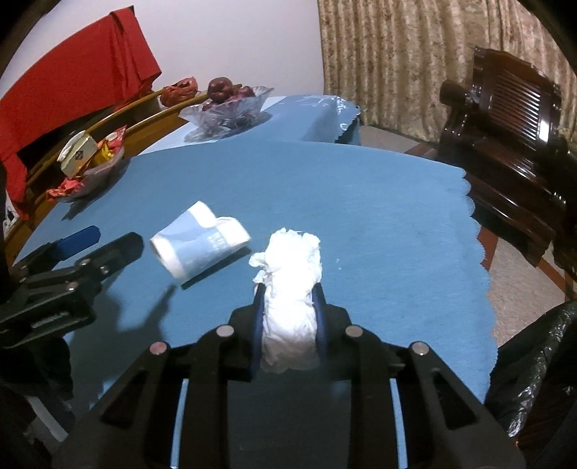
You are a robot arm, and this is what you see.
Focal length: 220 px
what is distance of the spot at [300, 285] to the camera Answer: 10.9 centimeters.
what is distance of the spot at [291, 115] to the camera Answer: 56.5 centimeters.
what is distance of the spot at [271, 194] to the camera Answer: 27.0 centimeters.
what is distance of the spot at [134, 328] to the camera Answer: 15.9 centimeters.
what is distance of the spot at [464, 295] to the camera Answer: 14.3 centimeters.
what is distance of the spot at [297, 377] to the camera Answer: 12.6 centimeters.
